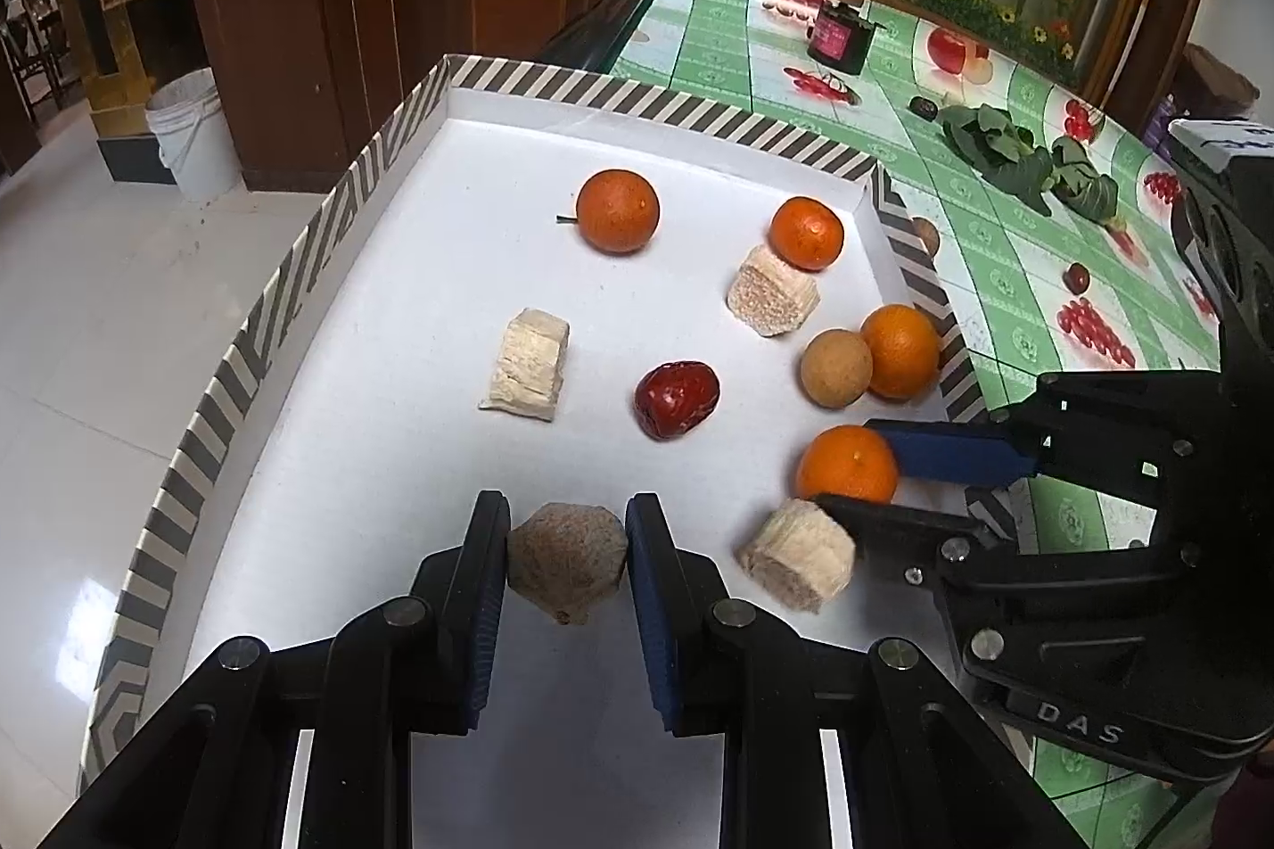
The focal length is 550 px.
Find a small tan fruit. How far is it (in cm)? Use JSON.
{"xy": [836, 366], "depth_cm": 16.2}
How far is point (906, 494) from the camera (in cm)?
15.6
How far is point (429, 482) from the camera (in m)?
0.144
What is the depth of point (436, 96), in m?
0.221
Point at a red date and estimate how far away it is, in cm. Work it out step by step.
Position in the image: (678, 395)
Opposite edges: (660, 365), (691, 427)
Size in the image = sqrt((691 - 660)^2 + (427 - 365)^2) = 69 px
Physical size ≈ 2.0 cm
Distance = focal length * physical size / size in the image = 550 * 2.0 / 69 = 15.9 cm
